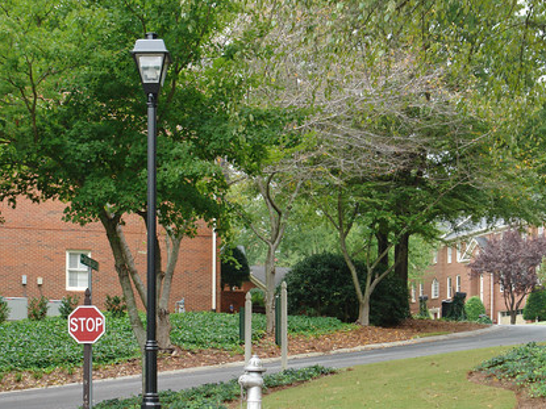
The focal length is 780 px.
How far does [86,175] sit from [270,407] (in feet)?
14.8

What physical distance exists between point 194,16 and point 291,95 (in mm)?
6476

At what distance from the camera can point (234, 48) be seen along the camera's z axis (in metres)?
11.9

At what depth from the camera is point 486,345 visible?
20.6 m

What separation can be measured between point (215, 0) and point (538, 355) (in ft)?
23.9

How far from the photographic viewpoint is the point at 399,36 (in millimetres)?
12715

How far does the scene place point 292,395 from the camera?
499 inches

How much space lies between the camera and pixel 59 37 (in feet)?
35.5

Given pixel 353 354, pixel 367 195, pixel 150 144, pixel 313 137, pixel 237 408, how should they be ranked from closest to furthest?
pixel 150 144 → pixel 237 408 → pixel 313 137 → pixel 353 354 → pixel 367 195

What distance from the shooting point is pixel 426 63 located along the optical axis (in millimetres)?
17951

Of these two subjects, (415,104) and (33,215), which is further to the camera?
(33,215)

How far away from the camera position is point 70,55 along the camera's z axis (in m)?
10.9

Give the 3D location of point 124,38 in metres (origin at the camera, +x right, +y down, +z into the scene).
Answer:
(-2.21, -2.46, 11.61)

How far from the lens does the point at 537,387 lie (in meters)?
10.1

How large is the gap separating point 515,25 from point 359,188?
1112cm

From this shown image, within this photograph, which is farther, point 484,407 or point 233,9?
point 233,9

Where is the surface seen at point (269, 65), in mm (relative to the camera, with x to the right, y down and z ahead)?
(-75, -2649, 14840)

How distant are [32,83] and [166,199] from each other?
2656mm

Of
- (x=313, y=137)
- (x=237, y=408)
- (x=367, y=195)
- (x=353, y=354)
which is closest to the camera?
(x=237, y=408)

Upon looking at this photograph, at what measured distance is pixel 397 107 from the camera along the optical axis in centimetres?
1900

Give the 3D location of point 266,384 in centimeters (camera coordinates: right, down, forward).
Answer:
(-11, 313, 1369)

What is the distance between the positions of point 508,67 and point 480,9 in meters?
2.32

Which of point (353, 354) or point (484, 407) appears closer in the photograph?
point (484, 407)
